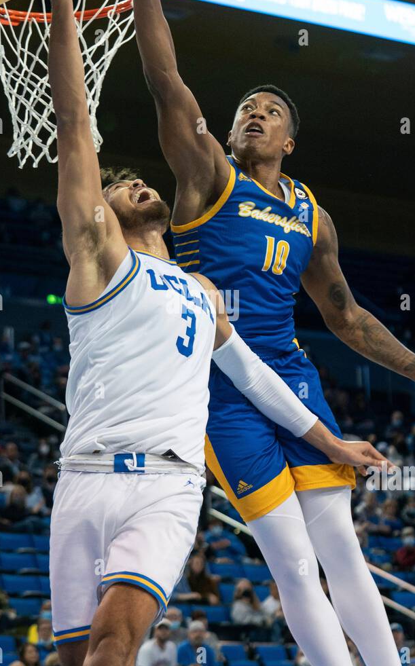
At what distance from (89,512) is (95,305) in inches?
29.0

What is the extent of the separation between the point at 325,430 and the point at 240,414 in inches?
14.2

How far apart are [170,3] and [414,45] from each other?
296 centimetres

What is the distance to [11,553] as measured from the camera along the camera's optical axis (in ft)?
37.3

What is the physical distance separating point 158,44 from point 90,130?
0.66 meters

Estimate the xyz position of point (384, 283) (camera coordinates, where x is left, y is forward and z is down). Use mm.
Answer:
(-2718, 18357, -763)

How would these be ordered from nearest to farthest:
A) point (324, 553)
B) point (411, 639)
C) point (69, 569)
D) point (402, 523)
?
1. point (69, 569)
2. point (324, 553)
3. point (411, 639)
4. point (402, 523)

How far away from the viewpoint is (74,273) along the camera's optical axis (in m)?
4.25

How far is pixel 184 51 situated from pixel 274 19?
56.1 inches

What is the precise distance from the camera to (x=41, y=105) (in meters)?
12.8

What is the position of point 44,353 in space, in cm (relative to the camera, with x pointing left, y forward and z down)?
(217, 1583, 27)

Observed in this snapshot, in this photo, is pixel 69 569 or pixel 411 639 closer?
pixel 69 569

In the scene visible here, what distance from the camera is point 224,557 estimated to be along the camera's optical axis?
41.4 ft

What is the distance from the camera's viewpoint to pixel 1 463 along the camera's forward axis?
12.7 meters

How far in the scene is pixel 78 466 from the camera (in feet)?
13.7

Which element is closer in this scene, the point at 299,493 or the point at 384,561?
the point at 299,493

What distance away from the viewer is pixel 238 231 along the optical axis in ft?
16.8

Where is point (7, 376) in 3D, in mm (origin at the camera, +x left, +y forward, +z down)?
(2486, 14778, 539)

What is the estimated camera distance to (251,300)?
5103 mm

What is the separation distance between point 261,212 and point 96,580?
6.08 feet

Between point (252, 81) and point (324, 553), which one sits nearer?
point (324, 553)

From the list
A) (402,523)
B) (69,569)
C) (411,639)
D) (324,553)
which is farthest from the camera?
(402,523)

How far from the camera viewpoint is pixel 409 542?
13608 mm
